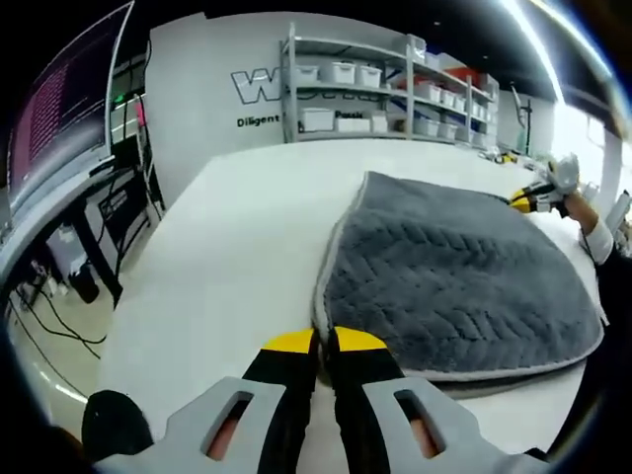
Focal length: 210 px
- Checking: how far is the storage shelves seen at (395,94) from the point at (214,293), in centimeters? Digits only.
= 272.8
- Which one is more distant from the lens: the storage shelves seen at (395,94) or the point at (441,126)?
= point at (441,126)
- Figure out whether the point at (214,293) or the point at (301,78) is nearer the camera.
= point at (214,293)
- What distance separates the point at (384,132) from the camera, in centimeters? Digits only.
= 235.6
- Say whether the point at (415,307) is located less than 30 cm from the camera that shot this.
= Yes
- Tell which is farther away: the point at (196,327) or the point at (300,261).
= point at (300,261)
